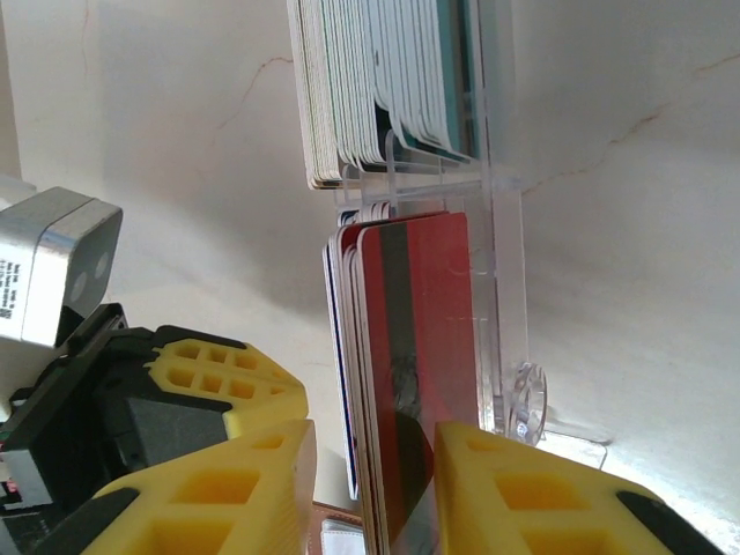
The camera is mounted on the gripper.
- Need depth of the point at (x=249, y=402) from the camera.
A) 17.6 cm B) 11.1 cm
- A) 17.6 cm
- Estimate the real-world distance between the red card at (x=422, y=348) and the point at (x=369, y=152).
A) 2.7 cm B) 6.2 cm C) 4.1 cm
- C) 4.1 cm
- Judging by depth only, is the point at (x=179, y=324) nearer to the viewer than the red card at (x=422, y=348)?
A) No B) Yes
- A) No
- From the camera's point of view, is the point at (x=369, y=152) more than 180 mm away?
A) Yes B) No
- B) No
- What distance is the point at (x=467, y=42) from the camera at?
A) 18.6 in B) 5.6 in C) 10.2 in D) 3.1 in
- D) 3.1 in
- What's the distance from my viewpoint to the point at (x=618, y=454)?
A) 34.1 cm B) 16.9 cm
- B) 16.9 cm
